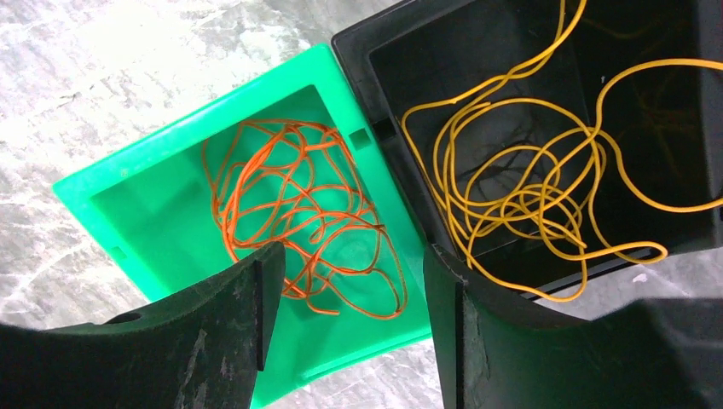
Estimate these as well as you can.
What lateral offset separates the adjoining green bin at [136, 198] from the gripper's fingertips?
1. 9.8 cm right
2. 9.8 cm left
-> 2
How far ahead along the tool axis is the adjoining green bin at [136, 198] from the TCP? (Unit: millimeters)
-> 25 mm
